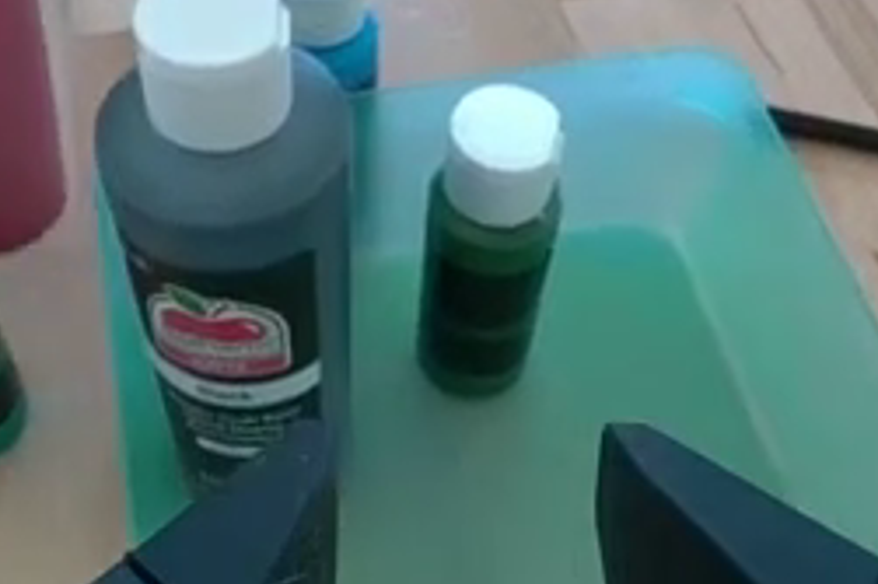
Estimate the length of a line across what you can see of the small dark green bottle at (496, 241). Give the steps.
True size ≈ 3.0 cm
Edge pixels: (428, 232), (549, 249)
Size in the image = √((549 − 428)² + (249 − 232)²) = 122 px
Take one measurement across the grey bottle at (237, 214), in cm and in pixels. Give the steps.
True size ≈ 4.5 cm
Edge pixels: (123, 247), (348, 184)
Size in the image = √((348 − 123)² + (247 − 184)²) = 234 px
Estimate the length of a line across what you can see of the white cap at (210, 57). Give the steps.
True size ≈ 2.5 cm
Edge pixels: (139, 62), (286, 52)
Size in the image = √((286 − 139)² + (62 − 52)²) = 147 px
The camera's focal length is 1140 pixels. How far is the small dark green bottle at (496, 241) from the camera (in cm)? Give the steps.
Distance from the camera = focal length × true size / size in the image = 1140 × 3.0 / 122 = 28.0 cm
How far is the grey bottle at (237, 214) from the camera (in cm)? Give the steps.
Distance from the camera = focal length × true size / size in the image = 1140 × 4.5 / 234 = 21.9 cm
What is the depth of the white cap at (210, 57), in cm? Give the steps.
Distance from the camera = focal length × true size / size in the image = 1140 × 2.5 / 147 = 19.4 cm
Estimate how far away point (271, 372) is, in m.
0.244
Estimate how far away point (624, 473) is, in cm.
9.5
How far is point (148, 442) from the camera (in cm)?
32.5
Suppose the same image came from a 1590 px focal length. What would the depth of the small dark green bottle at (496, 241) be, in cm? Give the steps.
Distance from the camera = focal length × true size / size in the image = 1590 × 3.0 / 122 = 39.1 cm
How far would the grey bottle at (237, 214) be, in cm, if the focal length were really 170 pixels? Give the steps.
Distance from the camera = focal length × true size / size in the image = 170 × 4.5 / 234 = 3.3 cm
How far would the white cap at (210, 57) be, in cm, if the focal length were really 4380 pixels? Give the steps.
Distance from the camera = focal length × true size / size in the image = 4380 × 2.5 / 147 = 74.5 cm
